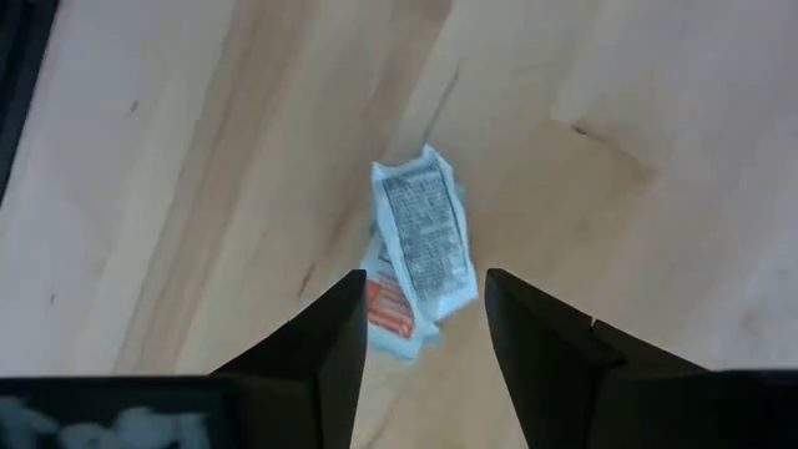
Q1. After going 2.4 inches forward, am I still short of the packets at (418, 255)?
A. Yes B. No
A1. B.

